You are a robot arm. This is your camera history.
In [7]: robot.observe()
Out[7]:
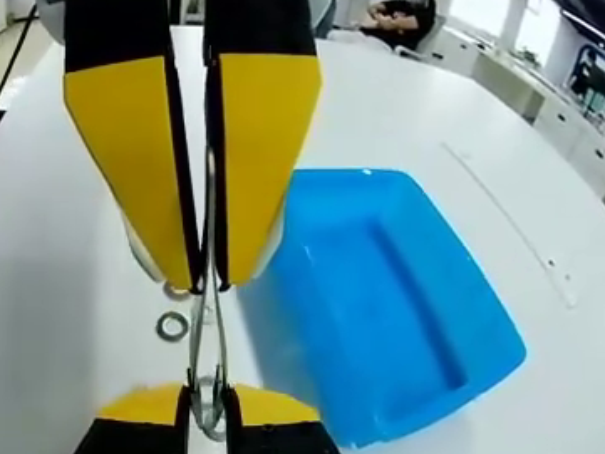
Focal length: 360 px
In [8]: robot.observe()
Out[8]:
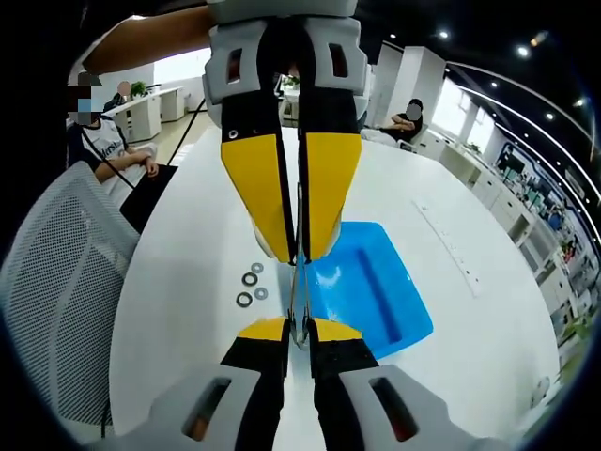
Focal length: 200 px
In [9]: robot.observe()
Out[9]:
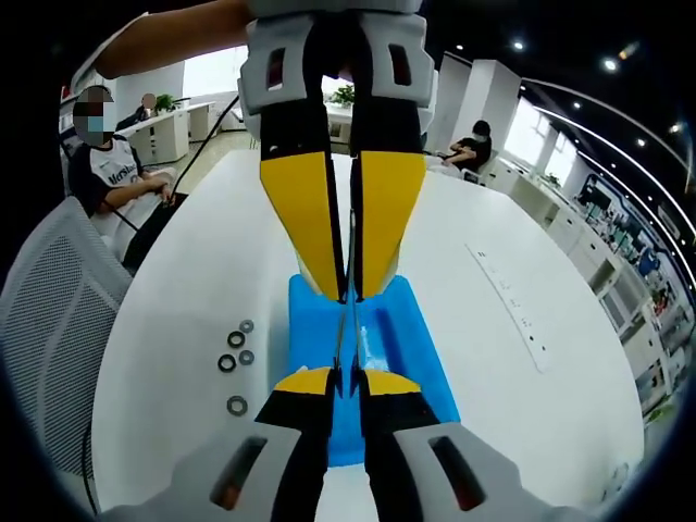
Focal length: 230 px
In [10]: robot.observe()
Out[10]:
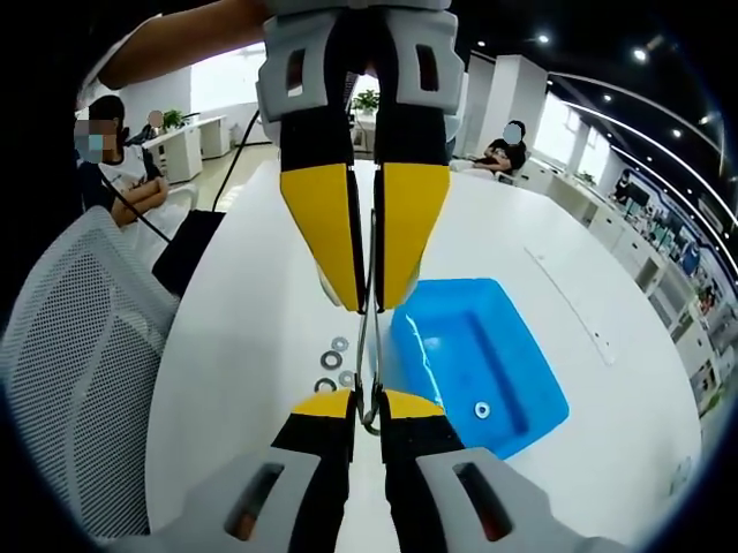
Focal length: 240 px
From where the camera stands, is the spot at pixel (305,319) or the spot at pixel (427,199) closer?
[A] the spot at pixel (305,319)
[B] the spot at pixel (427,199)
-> [B] the spot at pixel (427,199)
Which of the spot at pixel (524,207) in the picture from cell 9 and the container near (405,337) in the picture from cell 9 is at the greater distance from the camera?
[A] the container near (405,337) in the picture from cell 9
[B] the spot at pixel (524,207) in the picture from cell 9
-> [B] the spot at pixel (524,207) in the picture from cell 9
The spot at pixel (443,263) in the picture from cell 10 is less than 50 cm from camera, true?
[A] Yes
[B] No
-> [A] Yes
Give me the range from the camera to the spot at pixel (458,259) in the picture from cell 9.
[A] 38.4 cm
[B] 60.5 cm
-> [A] 38.4 cm
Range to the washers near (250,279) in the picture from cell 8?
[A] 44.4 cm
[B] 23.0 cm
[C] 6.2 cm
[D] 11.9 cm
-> [B] 23.0 cm
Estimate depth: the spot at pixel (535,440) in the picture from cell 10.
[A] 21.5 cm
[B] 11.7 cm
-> [B] 11.7 cm
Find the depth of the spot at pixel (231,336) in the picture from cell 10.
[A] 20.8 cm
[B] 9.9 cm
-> [A] 20.8 cm
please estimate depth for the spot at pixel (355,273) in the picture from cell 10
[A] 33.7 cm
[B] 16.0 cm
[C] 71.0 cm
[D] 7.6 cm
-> [D] 7.6 cm
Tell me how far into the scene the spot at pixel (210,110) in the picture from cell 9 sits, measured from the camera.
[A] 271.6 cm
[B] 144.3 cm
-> [A] 271.6 cm
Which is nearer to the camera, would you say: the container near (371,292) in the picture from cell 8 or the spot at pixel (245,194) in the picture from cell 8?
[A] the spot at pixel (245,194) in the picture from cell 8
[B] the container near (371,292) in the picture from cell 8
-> [A] the spot at pixel (245,194) in the picture from cell 8
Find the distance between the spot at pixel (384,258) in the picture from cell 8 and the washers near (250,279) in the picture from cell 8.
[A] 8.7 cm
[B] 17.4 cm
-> [B] 17.4 cm
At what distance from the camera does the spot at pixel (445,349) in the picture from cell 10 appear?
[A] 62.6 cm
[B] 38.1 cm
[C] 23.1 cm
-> [C] 23.1 cm
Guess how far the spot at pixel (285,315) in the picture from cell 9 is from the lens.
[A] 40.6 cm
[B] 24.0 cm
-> [B] 24.0 cm
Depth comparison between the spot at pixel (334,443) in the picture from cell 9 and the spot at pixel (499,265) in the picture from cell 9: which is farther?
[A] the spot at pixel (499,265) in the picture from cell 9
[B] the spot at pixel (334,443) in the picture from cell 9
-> [A] the spot at pixel (499,265) in the picture from cell 9
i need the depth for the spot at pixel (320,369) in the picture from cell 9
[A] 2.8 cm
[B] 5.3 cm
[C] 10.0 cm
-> [C] 10.0 cm
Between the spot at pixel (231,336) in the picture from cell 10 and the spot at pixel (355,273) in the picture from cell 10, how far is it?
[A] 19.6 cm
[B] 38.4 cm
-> [A] 19.6 cm
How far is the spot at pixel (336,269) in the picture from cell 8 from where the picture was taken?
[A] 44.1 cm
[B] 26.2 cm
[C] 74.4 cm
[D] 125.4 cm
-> [B] 26.2 cm
